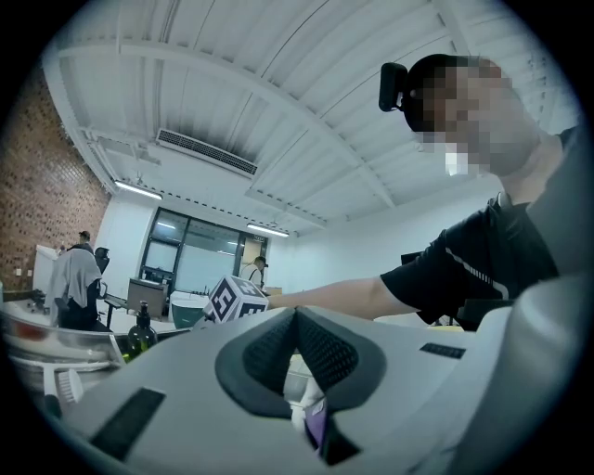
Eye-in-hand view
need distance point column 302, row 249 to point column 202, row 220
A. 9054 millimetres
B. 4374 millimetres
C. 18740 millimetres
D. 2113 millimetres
B. 4374 millimetres
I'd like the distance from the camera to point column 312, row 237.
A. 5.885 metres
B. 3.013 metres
A. 5.885 metres
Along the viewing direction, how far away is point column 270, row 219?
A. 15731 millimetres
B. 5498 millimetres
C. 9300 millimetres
B. 5498 millimetres
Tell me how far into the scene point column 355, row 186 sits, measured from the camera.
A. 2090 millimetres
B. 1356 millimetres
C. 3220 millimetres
C. 3220 millimetres
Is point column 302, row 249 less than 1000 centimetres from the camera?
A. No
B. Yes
B. Yes
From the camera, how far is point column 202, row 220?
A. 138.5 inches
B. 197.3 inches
B. 197.3 inches
